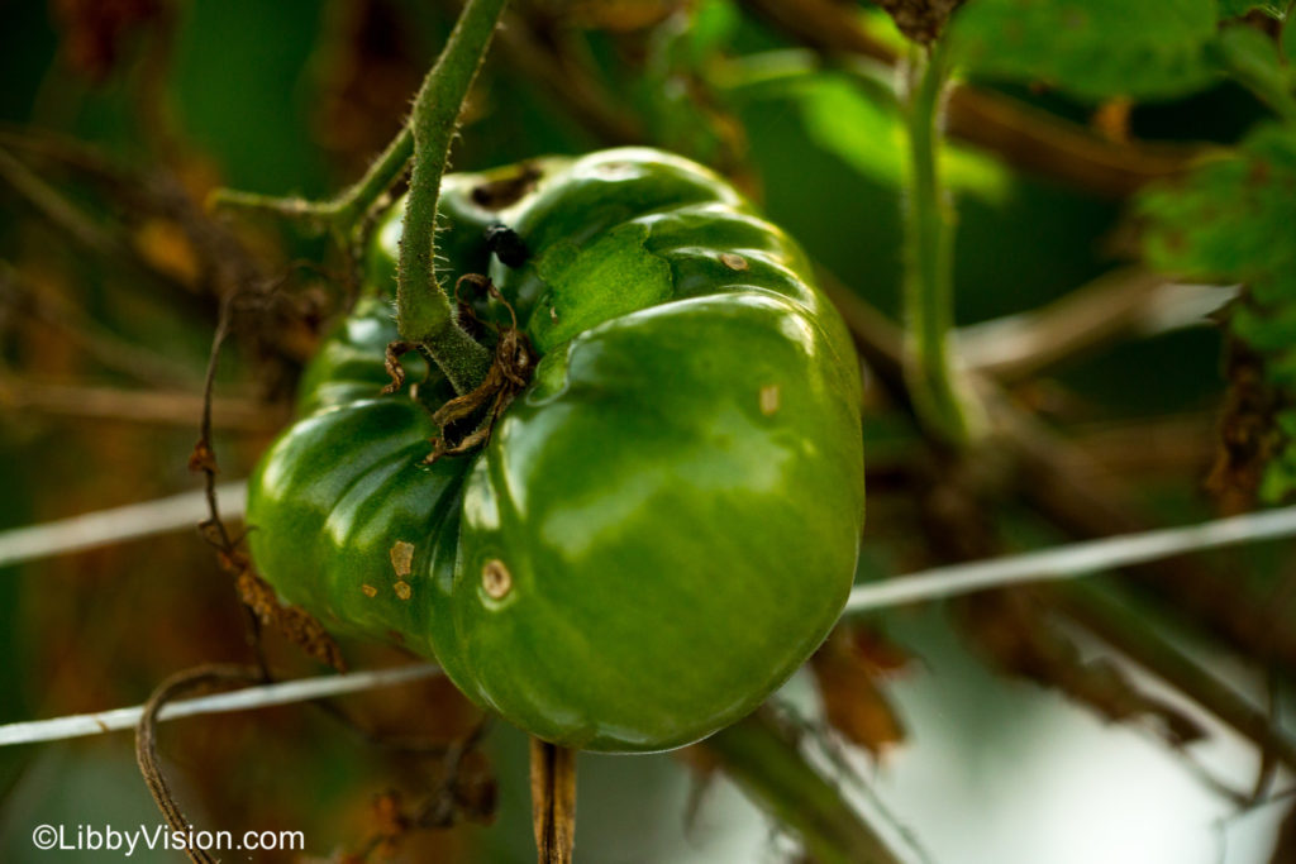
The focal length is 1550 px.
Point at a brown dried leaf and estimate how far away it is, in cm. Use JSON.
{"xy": [1065, 663], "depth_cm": 32.1}
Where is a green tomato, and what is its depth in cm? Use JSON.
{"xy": [590, 461], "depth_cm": 19.6}
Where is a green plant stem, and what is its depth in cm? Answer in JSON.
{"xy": [930, 263], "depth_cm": 29.0}
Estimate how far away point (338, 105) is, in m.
0.375
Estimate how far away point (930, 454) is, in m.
0.337
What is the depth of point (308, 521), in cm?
22.7
